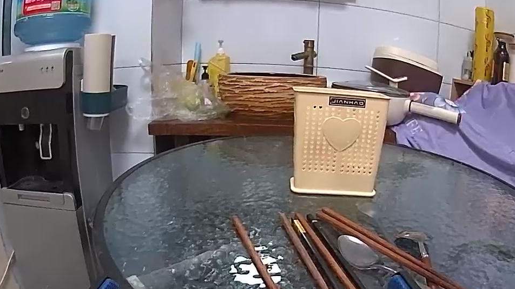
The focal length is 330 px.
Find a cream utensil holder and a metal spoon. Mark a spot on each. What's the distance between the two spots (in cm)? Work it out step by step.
Cream utensil holder: at (335, 141), depth ≈ 47.3 cm
Metal spoon: at (355, 252), depth ≈ 33.3 cm
Offset across the image ≈ 13.3 cm
Depth offset = 47.3 - 33.3 = 14.0 cm
Total distance = √(offset across the image² + depth offset²) = √(13.3² + 14.0²) = 19.3 cm
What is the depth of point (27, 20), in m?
0.718
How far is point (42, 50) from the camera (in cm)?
74.2
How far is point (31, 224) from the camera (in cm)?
88.8
